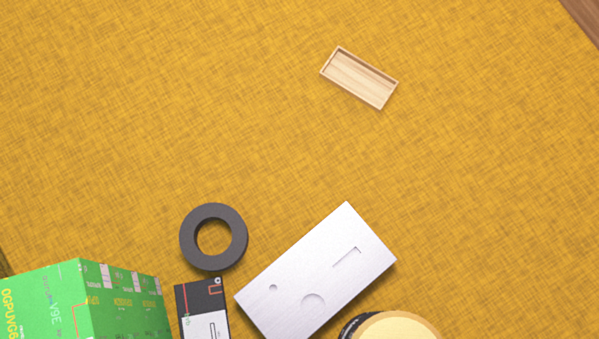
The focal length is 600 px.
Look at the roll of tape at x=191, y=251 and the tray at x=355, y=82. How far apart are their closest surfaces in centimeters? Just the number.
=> 14.5
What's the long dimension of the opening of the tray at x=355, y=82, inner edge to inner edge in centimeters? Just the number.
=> 6.1
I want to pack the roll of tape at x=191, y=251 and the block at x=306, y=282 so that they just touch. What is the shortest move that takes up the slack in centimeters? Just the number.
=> 2.1
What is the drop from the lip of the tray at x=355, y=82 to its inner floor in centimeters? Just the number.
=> 0.8
